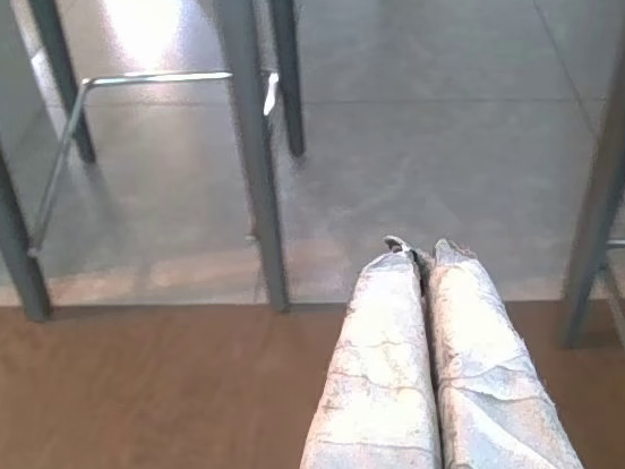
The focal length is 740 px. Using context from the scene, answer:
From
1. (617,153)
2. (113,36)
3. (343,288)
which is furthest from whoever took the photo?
(113,36)

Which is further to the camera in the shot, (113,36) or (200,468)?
(113,36)

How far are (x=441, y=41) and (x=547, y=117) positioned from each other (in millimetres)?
395

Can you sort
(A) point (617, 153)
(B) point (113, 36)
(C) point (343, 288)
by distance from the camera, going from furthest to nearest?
(B) point (113, 36)
(C) point (343, 288)
(A) point (617, 153)

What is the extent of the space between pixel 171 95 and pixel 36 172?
0.341 meters

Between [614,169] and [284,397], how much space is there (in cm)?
48.2

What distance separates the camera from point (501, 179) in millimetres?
1280

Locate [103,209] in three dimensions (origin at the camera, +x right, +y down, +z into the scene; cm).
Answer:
(-35.2, -4.0, 127.0)

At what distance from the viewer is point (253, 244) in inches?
46.44

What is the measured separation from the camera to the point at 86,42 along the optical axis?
1.805m

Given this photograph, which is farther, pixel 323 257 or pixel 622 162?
pixel 323 257

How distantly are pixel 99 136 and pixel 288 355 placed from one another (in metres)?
0.706

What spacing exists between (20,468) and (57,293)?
0.306 metres

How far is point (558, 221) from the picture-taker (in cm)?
117.3

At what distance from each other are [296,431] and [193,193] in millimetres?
538

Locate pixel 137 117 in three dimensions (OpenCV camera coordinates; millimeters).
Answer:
(-348, -231, 1516)

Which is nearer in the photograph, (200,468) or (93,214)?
(200,468)

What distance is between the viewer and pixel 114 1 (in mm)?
1996

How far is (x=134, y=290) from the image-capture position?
43.51 inches

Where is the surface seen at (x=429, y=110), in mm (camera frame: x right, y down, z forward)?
(237, -245, 1479)

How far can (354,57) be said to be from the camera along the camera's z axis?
5.526ft

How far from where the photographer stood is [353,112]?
4.875 ft

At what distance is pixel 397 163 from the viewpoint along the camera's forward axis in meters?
1.338
